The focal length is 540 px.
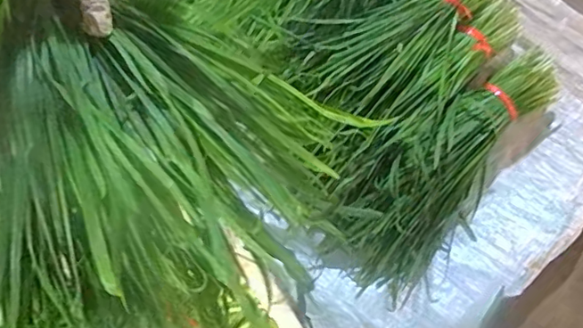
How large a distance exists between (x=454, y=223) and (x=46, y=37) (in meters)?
0.740

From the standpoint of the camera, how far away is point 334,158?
93.2 cm

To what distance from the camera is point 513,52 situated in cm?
105.8

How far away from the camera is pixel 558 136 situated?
3.250ft

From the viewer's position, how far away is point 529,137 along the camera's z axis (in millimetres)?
1002

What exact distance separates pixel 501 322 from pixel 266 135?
1.658 feet

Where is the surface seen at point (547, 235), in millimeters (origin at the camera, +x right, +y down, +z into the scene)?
(427, 120, 908)

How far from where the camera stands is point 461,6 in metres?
0.961

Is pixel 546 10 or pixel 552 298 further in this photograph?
pixel 546 10

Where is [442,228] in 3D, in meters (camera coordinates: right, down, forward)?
(0.264, 0.113, 0.950)

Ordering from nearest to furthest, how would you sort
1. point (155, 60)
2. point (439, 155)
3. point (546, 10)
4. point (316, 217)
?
1. point (155, 60)
2. point (439, 155)
3. point (316, 217)
4. point (546, 10)

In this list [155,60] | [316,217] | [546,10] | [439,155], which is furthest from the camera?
[546,10]

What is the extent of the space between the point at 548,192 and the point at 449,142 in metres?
0.239

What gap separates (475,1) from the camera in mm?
967

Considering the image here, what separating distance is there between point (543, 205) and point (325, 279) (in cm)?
39.6

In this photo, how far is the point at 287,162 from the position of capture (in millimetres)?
969

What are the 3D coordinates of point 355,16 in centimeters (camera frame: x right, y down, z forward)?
(11.6, -26.8, 99.0)

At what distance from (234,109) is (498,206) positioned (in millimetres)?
500

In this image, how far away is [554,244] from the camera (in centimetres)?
89.7

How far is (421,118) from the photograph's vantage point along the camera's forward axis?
36.45 inches

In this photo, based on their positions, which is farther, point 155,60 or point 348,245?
point 348,245

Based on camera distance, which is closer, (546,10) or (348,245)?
(348,245)

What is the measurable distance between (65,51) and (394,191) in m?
0.602
